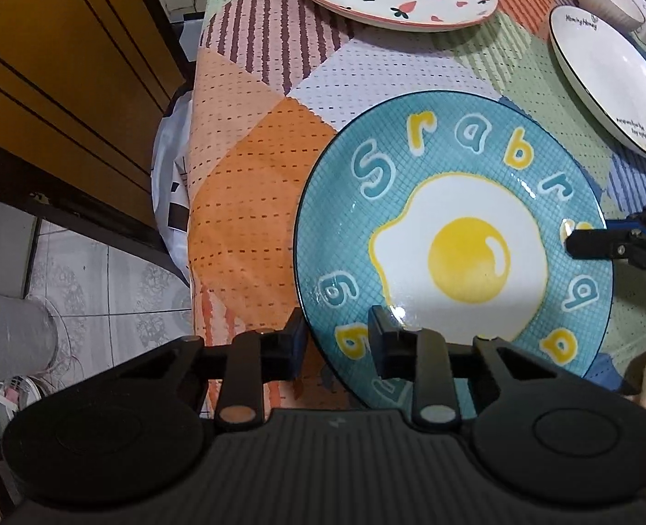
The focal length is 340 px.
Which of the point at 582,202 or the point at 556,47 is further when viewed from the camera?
the point at 556,47

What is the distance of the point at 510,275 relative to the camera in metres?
0.184

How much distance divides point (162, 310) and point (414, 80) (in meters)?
0.885

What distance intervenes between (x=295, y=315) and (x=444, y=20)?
0.264m

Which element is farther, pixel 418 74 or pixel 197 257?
pixel 418 74

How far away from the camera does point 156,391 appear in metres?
0.066

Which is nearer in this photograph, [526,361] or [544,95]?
[526,361]

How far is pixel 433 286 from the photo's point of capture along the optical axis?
0.181 metres

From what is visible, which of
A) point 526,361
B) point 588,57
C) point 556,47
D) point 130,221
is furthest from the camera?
point 130,221

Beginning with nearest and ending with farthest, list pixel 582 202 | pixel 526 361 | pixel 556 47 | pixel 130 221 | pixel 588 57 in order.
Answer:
pixel 526 361 < pixel 582 202 < pixel 556 47 < pixel 588 57 < pixel 130 221

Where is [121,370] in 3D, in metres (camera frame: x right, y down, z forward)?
(-0.051, 0.029, 0.073)

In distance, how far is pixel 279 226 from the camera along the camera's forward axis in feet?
0.629

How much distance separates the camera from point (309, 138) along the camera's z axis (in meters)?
0.203

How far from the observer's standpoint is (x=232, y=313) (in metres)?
0.181

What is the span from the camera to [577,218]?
17.7 cm

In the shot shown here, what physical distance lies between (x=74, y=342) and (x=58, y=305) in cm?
13.6

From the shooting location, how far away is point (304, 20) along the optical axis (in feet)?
0.740

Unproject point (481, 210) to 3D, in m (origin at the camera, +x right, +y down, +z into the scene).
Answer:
(0.096, -0.031, 0.191)

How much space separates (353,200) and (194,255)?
97 mm

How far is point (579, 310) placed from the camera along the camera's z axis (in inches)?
6.63

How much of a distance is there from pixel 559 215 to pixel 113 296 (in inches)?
41.67

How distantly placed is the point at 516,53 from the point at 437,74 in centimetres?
10.3

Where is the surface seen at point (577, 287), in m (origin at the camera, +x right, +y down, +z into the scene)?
(0.161, 0.019, 0.174)
